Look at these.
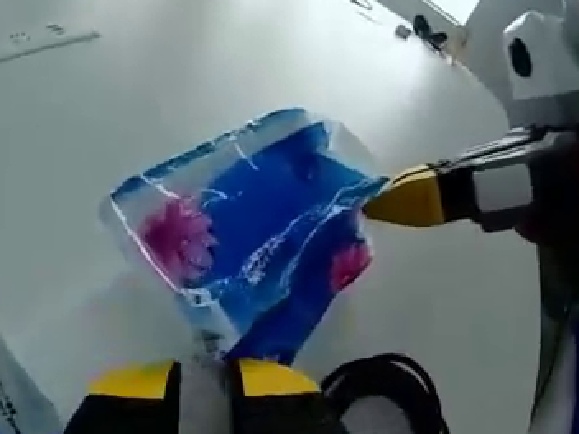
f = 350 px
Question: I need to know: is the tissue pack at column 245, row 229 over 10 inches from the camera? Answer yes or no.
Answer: No

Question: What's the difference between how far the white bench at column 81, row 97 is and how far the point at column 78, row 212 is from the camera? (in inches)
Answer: About 1.9 inches

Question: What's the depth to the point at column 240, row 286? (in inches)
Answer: About 5.2 inches

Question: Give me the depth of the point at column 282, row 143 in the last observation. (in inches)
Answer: About 6.7 inches

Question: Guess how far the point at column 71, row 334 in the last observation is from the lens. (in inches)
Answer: About 4.8 inches

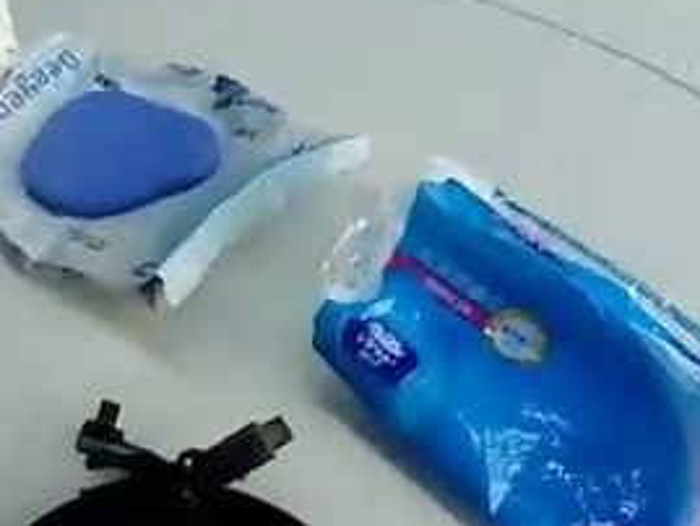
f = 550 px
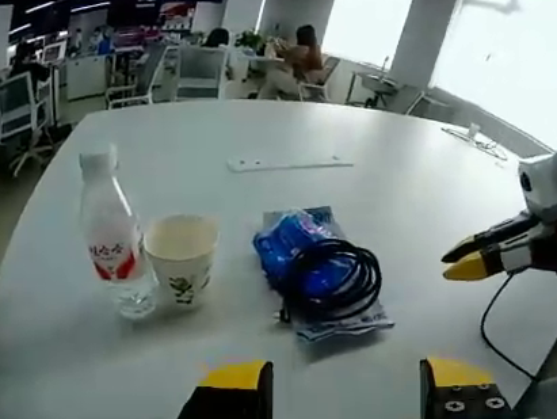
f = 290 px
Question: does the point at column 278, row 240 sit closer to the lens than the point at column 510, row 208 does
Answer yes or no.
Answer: Yes

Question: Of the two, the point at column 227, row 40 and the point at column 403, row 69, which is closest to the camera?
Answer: The point at column 227, row 40

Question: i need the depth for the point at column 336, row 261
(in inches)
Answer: About 12.8 inches

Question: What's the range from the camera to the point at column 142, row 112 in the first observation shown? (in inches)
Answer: About 8.9 inches

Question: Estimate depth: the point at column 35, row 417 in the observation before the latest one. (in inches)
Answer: About 6.1 inches

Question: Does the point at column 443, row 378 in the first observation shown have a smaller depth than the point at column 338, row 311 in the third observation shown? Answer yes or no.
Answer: Yes

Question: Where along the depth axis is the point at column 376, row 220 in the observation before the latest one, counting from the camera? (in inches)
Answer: About 6.3 inches

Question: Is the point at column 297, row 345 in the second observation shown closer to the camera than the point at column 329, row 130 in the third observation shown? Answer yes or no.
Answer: Yes

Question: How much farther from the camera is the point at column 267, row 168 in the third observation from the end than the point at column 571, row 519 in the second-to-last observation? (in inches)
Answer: 1.2 inches

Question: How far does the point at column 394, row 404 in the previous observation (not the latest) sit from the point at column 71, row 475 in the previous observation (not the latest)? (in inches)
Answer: About 3.9 inches

